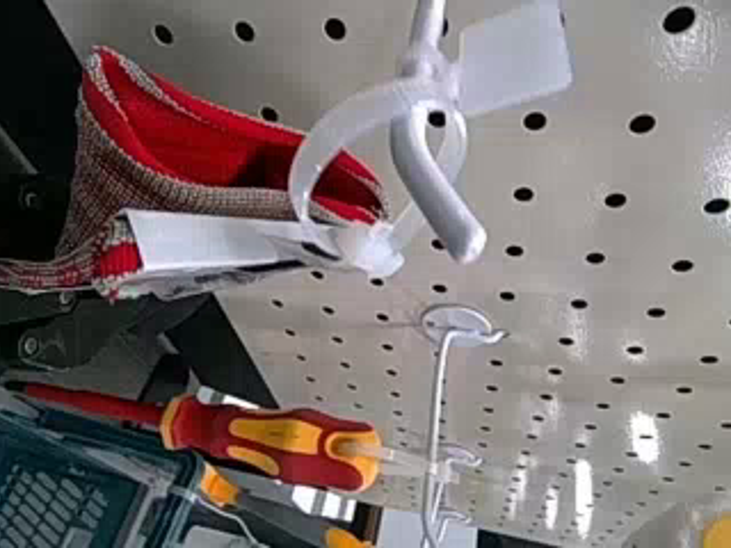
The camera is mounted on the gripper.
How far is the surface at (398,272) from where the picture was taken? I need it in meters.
0.221 meters
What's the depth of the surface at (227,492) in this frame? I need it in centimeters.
37.6 centimeters
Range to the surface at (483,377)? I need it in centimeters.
27.6 centimeters
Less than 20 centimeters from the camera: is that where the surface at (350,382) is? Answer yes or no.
no
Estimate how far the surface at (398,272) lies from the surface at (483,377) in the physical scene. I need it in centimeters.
9.4 centimeters
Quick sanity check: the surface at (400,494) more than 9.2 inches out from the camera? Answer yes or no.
yes
